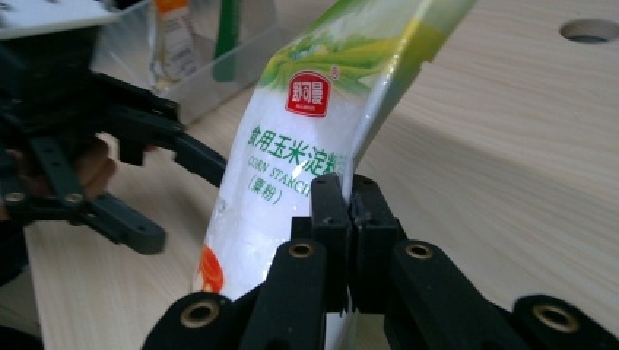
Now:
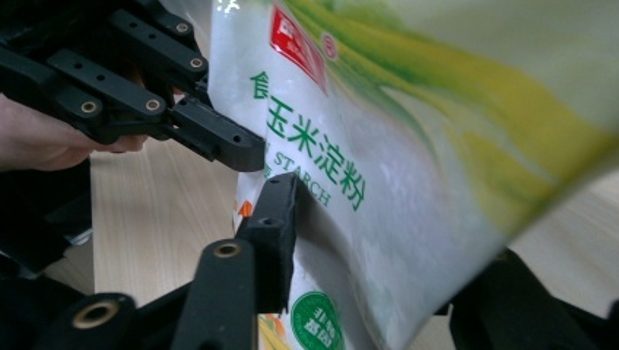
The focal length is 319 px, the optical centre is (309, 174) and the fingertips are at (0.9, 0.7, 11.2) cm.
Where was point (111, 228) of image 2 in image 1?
[54, 265]
